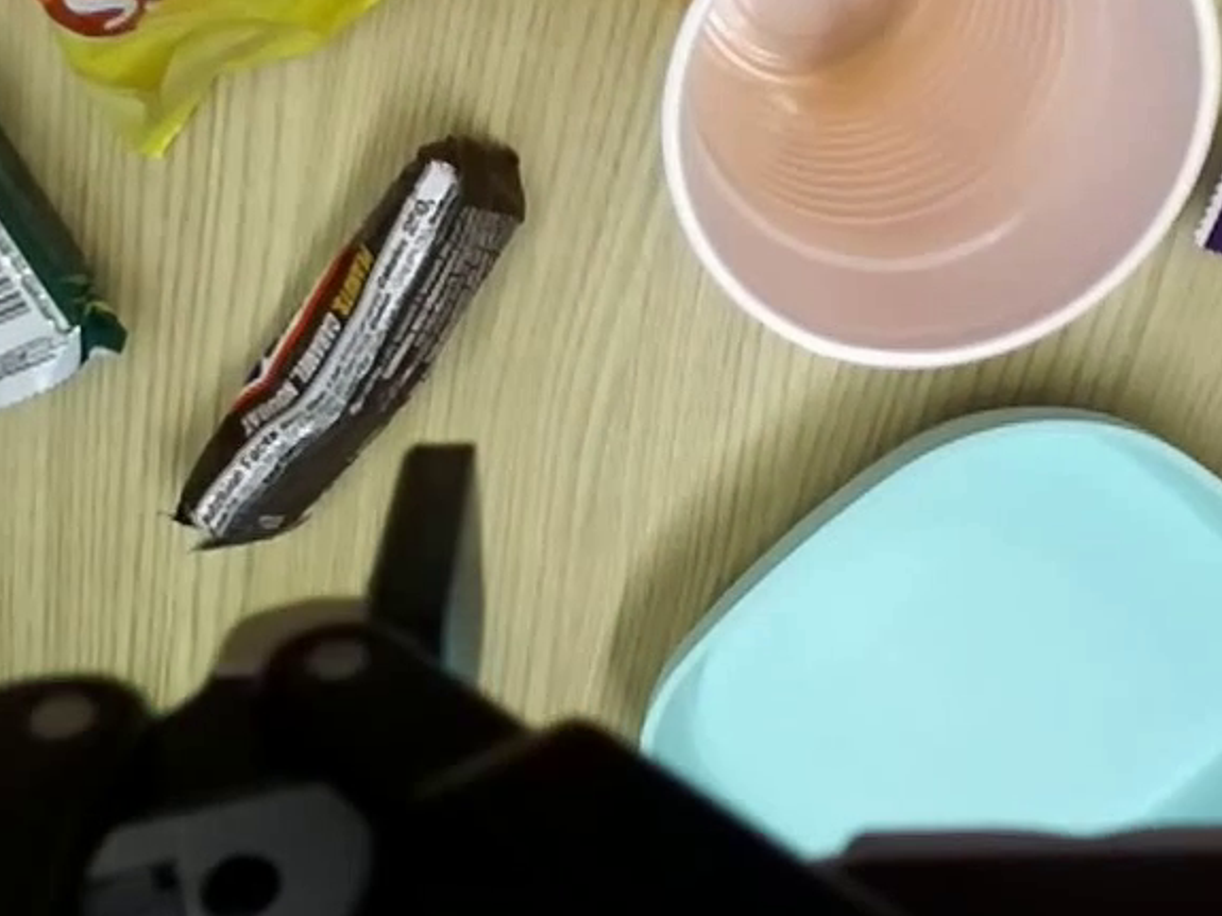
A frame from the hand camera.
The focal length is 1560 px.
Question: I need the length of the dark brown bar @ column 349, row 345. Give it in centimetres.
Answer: 12.4 cm

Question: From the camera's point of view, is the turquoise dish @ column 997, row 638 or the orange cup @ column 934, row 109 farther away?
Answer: The turquoise dish

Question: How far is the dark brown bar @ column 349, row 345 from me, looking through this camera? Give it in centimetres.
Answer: 36.4 cm

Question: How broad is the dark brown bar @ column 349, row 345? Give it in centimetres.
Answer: 3.5 cm

